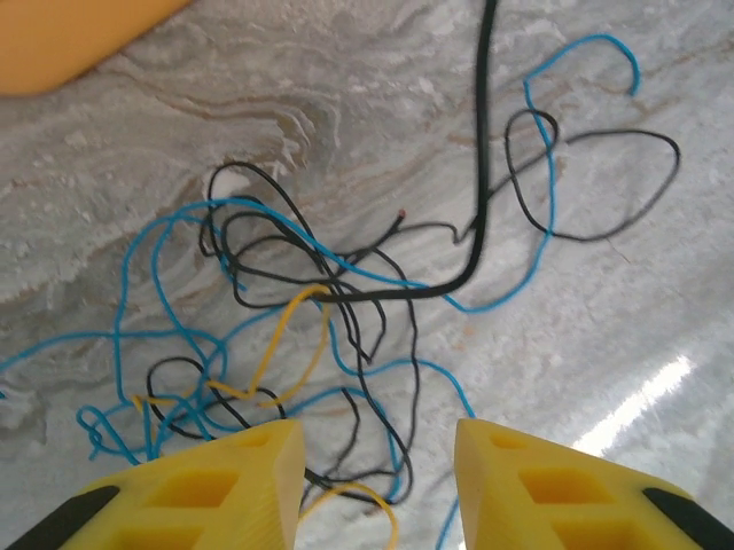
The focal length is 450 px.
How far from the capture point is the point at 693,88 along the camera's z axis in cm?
20.0

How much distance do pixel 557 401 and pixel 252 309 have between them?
13.4cm

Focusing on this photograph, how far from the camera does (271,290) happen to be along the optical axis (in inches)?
7.75

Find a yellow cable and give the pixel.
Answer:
(279, 329)

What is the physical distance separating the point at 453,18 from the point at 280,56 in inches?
3.30

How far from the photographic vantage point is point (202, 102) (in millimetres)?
211

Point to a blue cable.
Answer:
(549,206)

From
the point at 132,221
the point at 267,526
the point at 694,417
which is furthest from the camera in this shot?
the point at 132,221

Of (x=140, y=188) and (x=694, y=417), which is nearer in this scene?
(x=694, y=417)

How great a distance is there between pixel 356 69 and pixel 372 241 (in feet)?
0.271

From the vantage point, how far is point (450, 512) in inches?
7.11

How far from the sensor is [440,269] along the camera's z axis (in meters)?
0.195

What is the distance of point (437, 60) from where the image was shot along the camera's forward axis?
0.208m

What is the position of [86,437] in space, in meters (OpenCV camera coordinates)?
(-0.123, 0.070, 0.192)

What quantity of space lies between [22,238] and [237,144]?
109 millimetres

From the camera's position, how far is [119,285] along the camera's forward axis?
0.657ft

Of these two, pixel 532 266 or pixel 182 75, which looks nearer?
pixel 532 266

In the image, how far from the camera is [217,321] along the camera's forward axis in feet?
0.643

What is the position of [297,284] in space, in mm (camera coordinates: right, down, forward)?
(-33, 4, 197)
